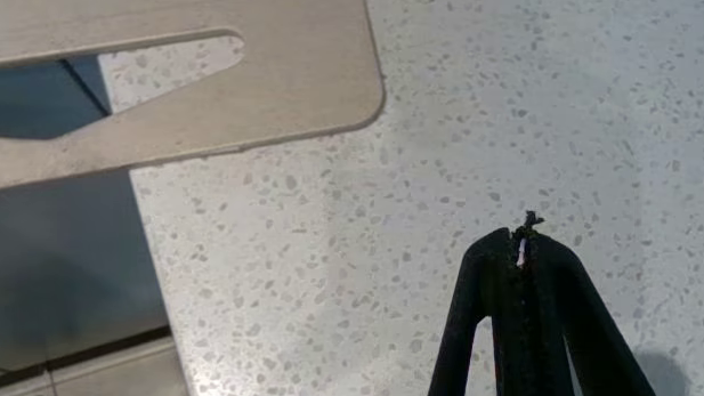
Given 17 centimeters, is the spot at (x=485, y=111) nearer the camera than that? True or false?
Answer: false
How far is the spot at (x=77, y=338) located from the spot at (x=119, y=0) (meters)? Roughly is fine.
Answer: 0.68 meters
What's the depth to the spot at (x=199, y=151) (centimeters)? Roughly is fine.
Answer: 29 centimeters
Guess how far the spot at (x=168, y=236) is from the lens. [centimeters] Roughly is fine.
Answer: 28 centimeters
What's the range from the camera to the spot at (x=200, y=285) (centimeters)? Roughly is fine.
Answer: 28 centimeters
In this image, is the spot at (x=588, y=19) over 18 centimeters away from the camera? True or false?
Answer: true
